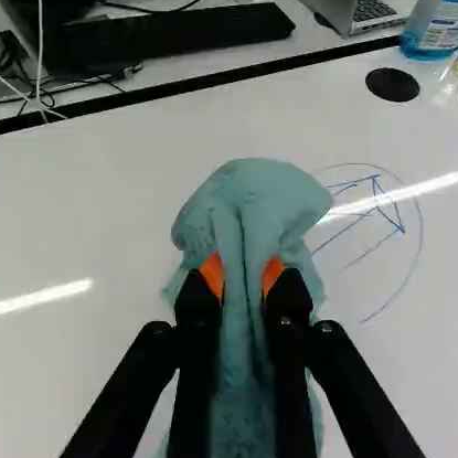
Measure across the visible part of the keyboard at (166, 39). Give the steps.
Real span ~ 43.0 cm
Edge pixels: (49, 53), (294, 24)
Span in pixels = sqrt((294 - 49)**2 + (53 - 24)**2) = 247 px
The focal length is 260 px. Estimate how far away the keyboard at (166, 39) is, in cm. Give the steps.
Distance from the camera = focal length * real span / span in pixels = 260 * 43.0 / 247 = 45.3 cm
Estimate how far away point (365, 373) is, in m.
0.102
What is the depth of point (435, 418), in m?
0.236
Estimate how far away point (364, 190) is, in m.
0.353
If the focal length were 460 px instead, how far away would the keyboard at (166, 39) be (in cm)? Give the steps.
Distance from the camera = focal length * real span / span in pixels = 460 * 43.0 / 247 = 80.1 cm
